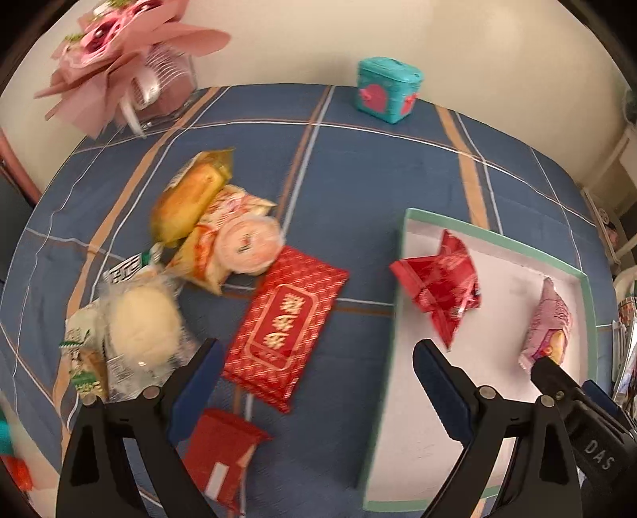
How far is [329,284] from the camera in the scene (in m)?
0.185

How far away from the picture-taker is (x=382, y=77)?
0.758ft

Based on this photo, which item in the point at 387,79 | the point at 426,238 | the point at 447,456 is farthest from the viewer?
the point at 387,79

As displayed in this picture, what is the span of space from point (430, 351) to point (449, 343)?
0.218 feet

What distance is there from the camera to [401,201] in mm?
226

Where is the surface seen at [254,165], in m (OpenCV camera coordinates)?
(-0.068, -0.118, 0.242)

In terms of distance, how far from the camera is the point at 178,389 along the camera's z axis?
67mm

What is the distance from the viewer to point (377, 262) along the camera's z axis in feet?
0.655

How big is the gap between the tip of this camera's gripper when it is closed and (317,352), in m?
0.045

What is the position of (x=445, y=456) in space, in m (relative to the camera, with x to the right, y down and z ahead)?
(0.101, 0.143, 0.132)

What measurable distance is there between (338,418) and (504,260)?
0.729 ft

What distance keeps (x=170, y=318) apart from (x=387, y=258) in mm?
172

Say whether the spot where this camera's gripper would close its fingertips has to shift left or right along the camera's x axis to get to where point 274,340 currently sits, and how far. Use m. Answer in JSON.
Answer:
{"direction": "left", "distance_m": 0.029}

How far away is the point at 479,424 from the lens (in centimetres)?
5.1

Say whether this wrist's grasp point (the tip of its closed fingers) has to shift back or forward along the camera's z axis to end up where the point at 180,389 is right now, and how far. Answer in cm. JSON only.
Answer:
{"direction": "back", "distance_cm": 6.4}

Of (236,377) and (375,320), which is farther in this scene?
(375,320)

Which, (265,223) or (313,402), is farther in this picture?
(265,223)

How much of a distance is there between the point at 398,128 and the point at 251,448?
387 millimetres

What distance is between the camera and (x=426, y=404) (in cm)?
15.1

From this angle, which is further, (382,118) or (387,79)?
(382,118)

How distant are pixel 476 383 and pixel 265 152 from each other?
313 mm

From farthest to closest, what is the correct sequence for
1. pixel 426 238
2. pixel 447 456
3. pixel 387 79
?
pixel 387 79
pixel 426 238
pixel 447 456

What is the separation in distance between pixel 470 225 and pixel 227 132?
308 mm

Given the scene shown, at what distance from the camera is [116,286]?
0.416ft

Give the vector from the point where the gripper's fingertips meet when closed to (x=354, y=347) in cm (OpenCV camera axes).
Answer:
(2.8, 1.9, 4.1)

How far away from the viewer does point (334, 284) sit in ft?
0.610

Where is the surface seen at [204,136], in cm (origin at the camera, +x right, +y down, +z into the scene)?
(-15.4, -18.9, 27.1)
